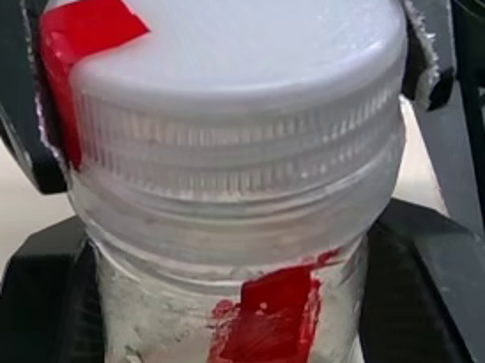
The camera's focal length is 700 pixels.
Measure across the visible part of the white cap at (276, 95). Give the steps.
Physical size ≈ 3.1 cm
Edges: (77, 118), (399, 82)
Size in the image = √((399 − 77)² + (118 − 82)²) = 324 px
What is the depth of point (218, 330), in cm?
7.6
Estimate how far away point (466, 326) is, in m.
0.061
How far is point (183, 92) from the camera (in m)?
0.060
